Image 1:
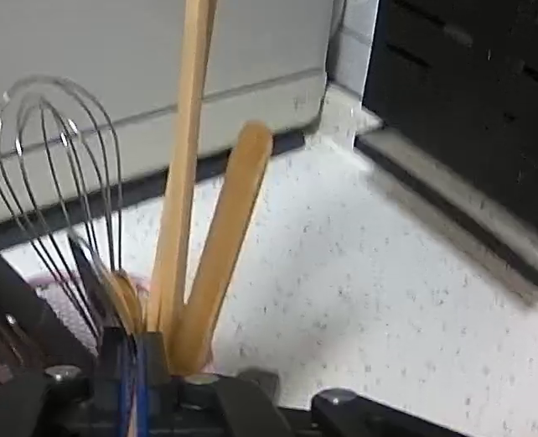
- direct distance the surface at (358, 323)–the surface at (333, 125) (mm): 188
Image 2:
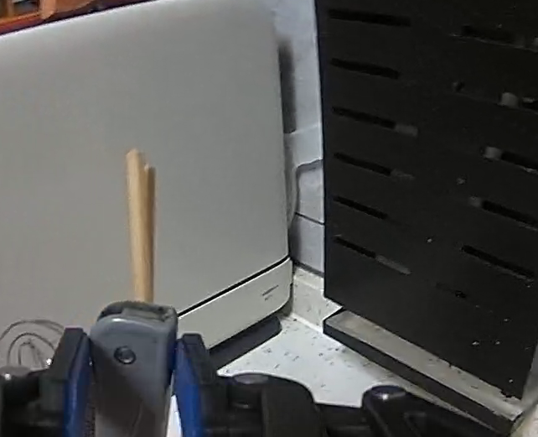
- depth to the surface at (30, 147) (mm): 314
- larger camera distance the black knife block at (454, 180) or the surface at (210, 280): surface at (210, 280)
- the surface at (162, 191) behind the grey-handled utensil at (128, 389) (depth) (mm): 256
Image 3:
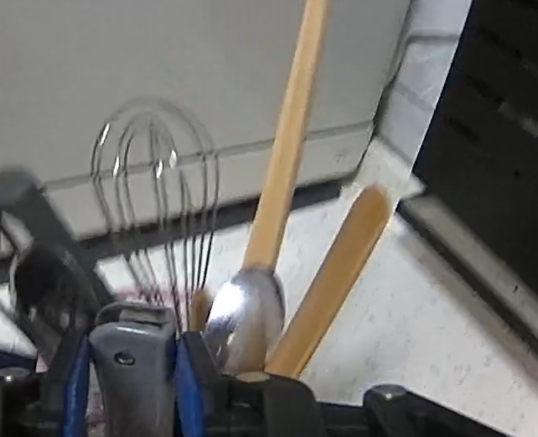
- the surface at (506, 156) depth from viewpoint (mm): 329
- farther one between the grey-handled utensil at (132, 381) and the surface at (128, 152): surface at (128, 152)
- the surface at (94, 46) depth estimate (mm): 281
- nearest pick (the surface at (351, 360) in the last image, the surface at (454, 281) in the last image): surface at (351, 360) in the last image
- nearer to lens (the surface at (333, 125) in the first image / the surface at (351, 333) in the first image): surface at (351, 333) in the first image
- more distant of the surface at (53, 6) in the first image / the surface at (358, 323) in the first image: surface at (358, 323) in the first image
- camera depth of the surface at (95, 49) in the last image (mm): 282
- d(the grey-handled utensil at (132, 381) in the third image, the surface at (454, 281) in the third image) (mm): 345
